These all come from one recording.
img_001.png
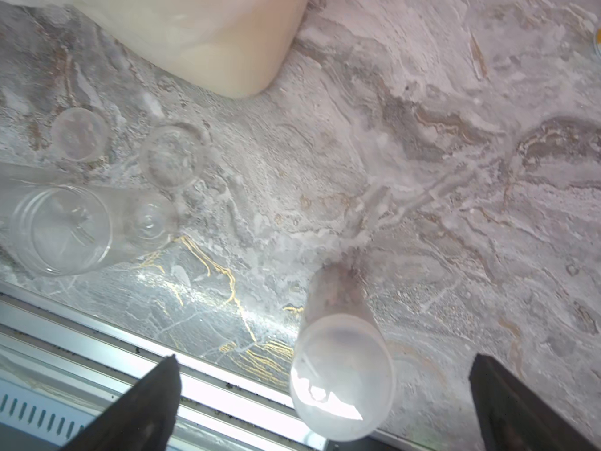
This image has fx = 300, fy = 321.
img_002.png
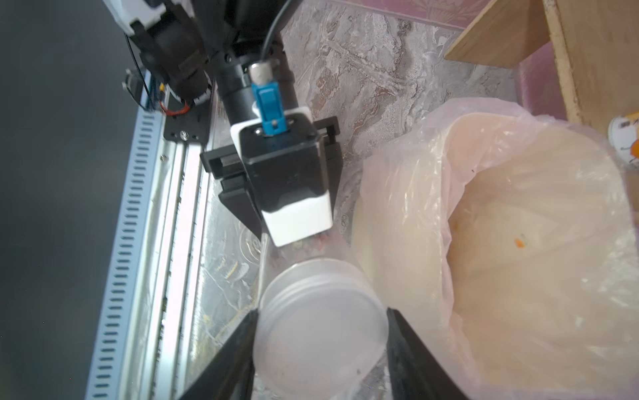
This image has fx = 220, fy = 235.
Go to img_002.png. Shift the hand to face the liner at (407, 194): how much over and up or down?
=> Move 7.5 cm to the right and 0.3 cm up.
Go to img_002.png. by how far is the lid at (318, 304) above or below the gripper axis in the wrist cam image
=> Roughly 2.0 cm up.
